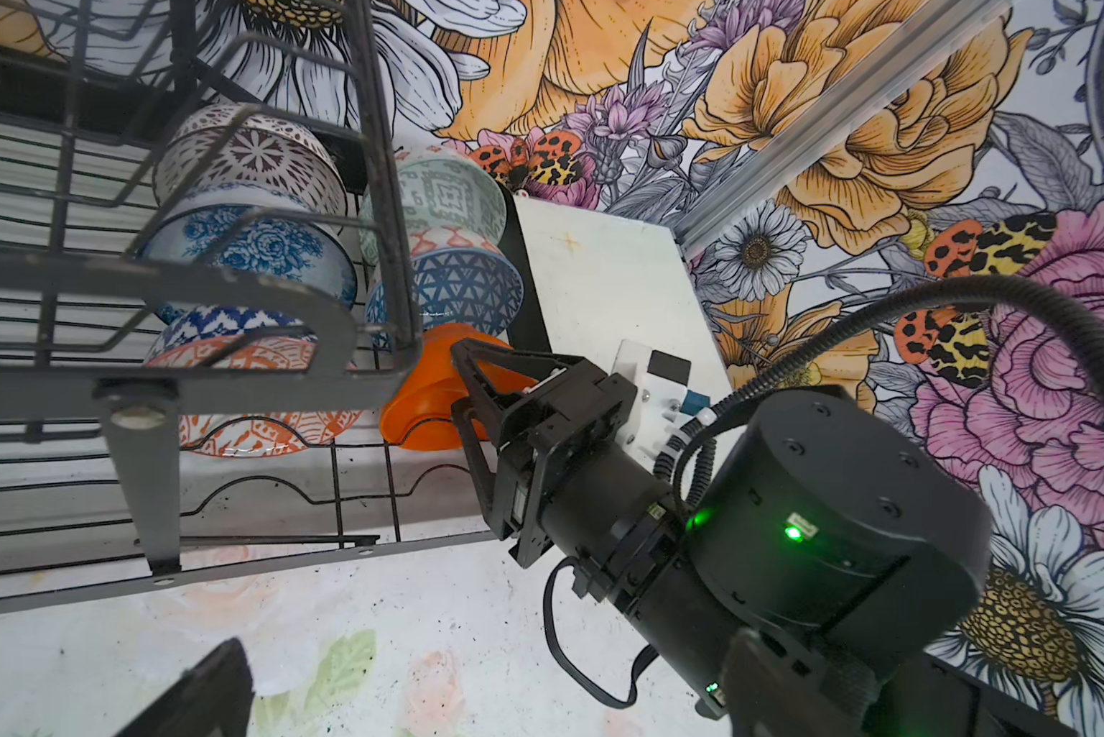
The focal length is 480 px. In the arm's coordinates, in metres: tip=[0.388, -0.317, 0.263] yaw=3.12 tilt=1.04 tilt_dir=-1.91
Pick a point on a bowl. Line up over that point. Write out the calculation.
Bowl: at (256, 434)
Going straight down, the gripper lands at: (289, 674)
Error right in the picture ≈ -0.046 m
Error up in the picture ≈ 0.120 m
Picture right, in the arm's axes = (cos(yaw), sin(yaw)) = (cos(3.12), sin(3.12)) = (-1.000, 0.022)
Picture up, in the arm's axes = (-sin(yaw), cos(yaw)) = (-0.022, -1.000)
Move = error right × picture right + error up × picture up = -0.046 × (-1.000, 0.022) + 0.120 × (-0.022, -1.000) = (0.043, -0.121) m
Goal = tip + move = (0.388, -0.317) + (0.043, -0.121) = (0.431, -0.438) m
Distance to move = √(0.043² + (-0.121)²) = 0.128 m
Lined up already (within 0.02 m)? 0.128 ≥ 0.02, so no
